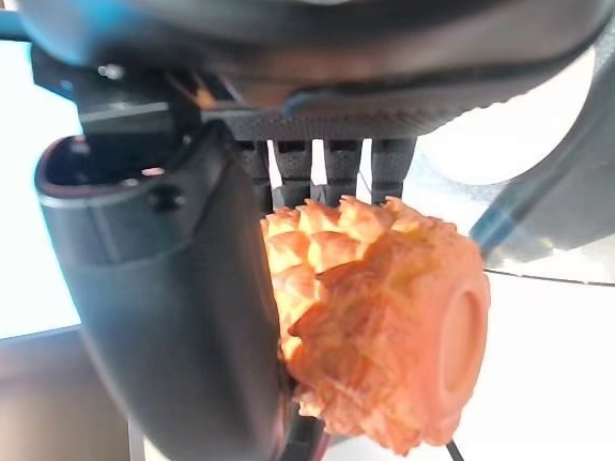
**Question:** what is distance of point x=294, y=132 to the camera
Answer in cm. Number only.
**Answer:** 9.1

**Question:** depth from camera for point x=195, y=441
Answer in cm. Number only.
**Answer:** 6.7

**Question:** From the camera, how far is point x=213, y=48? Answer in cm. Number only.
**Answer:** 4.5

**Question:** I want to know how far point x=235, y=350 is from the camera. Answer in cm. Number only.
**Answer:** 6.1

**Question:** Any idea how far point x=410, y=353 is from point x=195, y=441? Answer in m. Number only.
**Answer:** 0.053

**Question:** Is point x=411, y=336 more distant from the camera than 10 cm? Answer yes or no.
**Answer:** no

